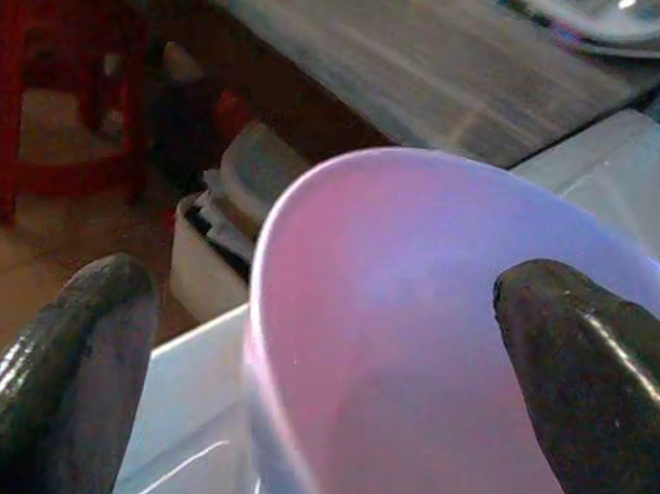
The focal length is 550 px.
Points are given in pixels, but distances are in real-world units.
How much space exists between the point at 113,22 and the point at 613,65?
0.718m

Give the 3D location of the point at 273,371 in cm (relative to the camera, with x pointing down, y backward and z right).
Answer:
(2.3, -10.2, -1.1)

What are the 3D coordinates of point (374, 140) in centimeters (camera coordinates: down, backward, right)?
(-6.6, -33.7, 2.7)

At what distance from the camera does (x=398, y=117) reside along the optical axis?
1.166 feet

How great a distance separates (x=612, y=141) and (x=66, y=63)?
79.2cm

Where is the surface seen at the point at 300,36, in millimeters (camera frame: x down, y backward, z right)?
(-153, -395, -22)

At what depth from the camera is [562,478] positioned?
85 millimetres

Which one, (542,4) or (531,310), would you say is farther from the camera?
(542,4)

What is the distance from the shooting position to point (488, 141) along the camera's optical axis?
0.375 m

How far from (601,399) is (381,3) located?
49.0 cm

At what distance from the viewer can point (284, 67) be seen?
367 mm

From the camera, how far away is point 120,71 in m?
0.911

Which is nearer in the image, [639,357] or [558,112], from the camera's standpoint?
[639,357]

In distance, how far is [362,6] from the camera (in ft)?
1.572

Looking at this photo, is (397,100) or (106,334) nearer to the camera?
(106,334)

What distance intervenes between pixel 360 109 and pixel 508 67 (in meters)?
0.206

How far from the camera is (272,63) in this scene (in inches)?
14.64

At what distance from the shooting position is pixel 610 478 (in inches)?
2.87

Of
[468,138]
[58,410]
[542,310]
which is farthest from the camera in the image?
[468,138]

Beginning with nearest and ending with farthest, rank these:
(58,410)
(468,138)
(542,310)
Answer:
(58,410), (542,310), (468,138)

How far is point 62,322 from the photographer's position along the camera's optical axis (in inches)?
2.64

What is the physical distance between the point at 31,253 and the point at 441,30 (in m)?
0.810

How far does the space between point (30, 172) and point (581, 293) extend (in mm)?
1016
